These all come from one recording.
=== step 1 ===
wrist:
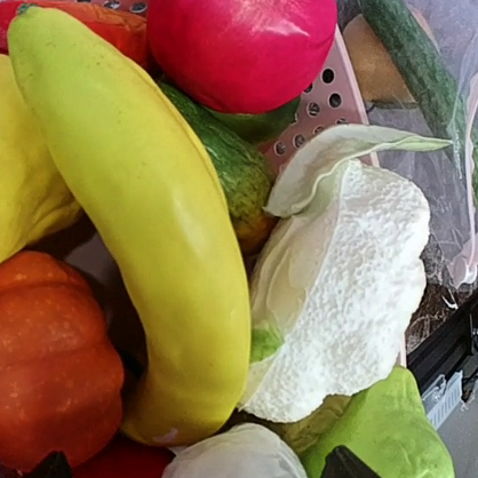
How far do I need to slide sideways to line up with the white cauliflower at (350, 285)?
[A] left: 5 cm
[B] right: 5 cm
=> [B]
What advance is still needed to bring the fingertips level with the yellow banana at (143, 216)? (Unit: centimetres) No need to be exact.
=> 2 cm.
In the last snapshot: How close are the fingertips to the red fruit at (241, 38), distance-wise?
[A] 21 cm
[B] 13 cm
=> [B]
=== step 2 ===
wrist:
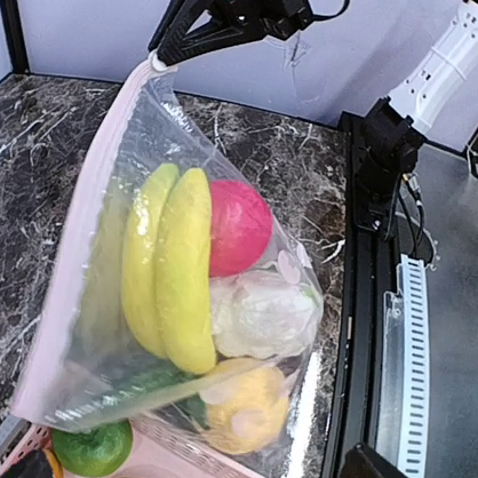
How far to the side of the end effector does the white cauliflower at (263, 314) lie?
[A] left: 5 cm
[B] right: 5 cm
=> [B]
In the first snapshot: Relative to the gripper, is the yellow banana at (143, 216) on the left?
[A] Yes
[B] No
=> [A]
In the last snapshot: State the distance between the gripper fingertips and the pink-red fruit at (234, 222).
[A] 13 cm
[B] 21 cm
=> [B]
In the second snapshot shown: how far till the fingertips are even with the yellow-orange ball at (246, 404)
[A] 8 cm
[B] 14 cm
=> [B]
